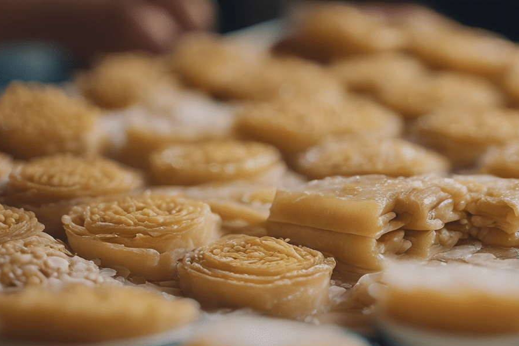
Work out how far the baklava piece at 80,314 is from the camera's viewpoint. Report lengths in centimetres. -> 28.2
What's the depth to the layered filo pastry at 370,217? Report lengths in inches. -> 13.8
